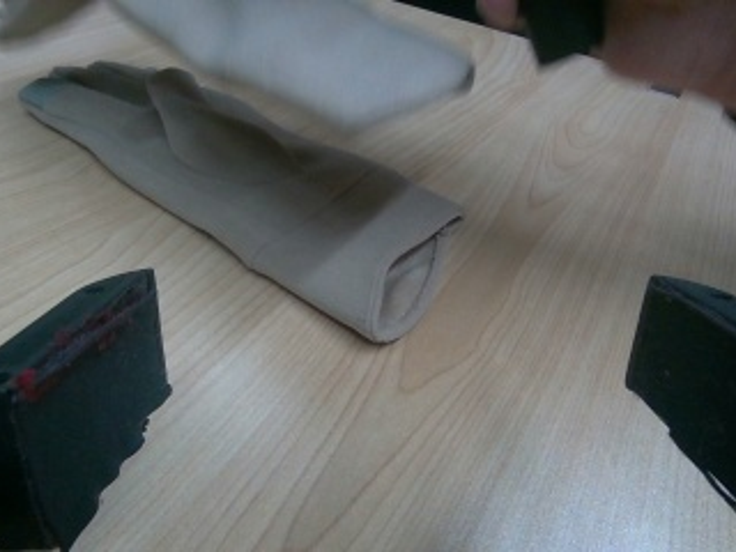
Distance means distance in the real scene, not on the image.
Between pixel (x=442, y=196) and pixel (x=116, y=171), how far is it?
15.1 cm
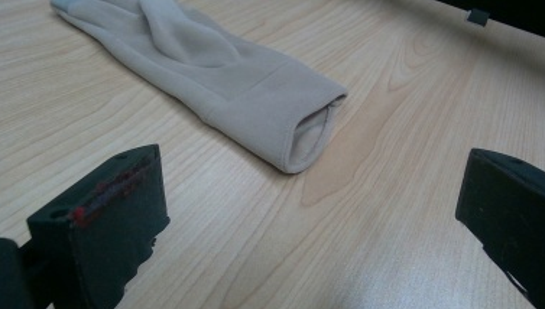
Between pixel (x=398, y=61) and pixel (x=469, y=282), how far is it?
18.8 cm
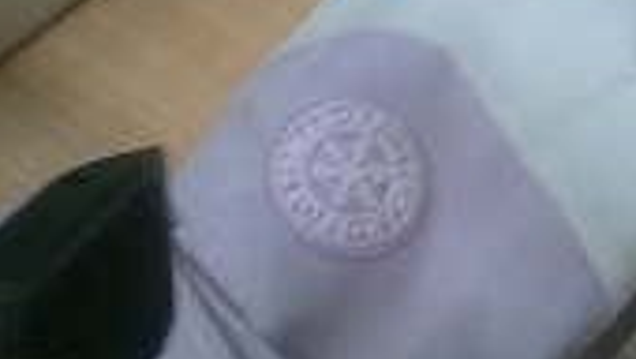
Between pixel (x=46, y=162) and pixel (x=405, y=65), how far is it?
15.6 cm
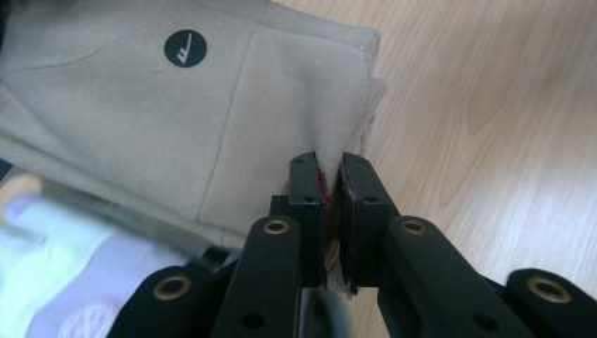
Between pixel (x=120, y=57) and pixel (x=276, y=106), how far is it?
9.2 cm
